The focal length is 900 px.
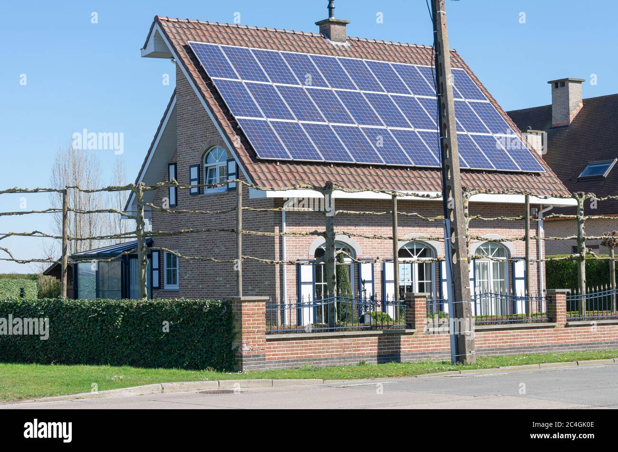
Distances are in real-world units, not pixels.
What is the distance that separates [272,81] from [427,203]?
5766mm

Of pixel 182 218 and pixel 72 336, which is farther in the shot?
pixel 182 218

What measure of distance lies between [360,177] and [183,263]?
6291mm

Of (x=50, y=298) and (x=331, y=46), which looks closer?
(x=50, y=298)

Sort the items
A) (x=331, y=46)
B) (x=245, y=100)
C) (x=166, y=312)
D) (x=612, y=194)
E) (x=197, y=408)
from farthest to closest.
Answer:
(x=612, y=194) → (x=331, y=46) → (x=245, y=100) → (x=166, y=312) → (x=197, y=408)

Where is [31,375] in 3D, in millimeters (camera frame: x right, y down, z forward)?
(-5504, 2966, 17781)

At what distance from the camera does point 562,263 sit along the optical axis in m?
32.6

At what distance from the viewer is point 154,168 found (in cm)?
2989

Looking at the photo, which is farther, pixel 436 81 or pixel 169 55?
pixel 169 55

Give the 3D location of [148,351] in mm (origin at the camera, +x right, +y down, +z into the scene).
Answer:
(-3407, 2665, 19062)

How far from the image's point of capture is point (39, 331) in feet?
69.0

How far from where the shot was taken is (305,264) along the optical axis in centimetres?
2180

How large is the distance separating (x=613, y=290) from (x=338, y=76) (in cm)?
1025

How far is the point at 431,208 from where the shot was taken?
2659 cm

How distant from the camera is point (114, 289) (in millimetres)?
30219

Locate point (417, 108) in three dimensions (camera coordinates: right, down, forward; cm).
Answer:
(336, -365, 2792)

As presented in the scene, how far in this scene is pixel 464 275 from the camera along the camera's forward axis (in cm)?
1912

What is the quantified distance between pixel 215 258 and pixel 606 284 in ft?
44.3

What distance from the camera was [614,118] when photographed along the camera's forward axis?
40.4 metres

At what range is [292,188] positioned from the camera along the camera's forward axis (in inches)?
867

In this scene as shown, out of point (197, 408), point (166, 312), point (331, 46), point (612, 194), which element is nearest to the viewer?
point (197, 408)

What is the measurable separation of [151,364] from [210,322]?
178cm

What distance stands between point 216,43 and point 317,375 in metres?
12.8
